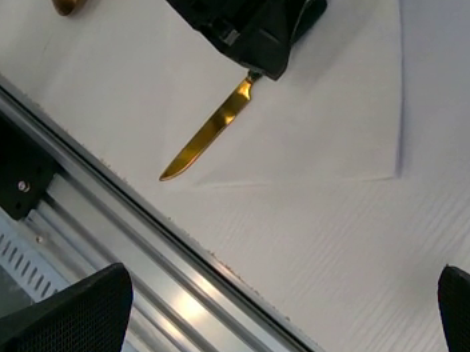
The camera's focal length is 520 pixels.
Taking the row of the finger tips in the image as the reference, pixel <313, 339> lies below it.
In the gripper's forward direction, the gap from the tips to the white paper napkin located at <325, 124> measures 9 inches.
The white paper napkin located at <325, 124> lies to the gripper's right.
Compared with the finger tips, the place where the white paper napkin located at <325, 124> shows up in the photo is higher.
